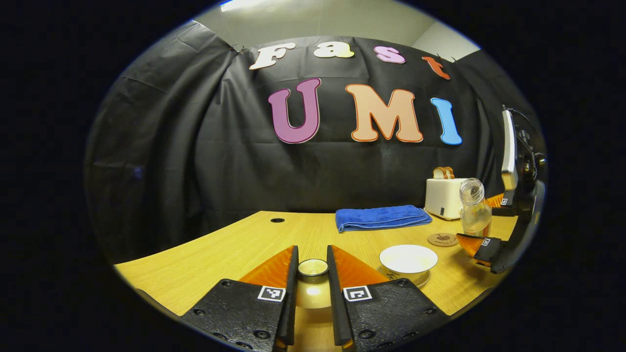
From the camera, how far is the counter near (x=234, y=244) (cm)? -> Somewhere near 31.6 cm.
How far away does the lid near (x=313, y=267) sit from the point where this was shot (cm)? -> It's 10.7 cm away.
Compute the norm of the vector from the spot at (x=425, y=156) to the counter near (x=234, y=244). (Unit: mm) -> 802 mm
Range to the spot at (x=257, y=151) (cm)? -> It's 69.1 cm away.
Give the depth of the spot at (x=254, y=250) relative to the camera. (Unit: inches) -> Roughly 11.8 in from the viewpoint.
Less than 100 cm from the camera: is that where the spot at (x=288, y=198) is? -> Yes.
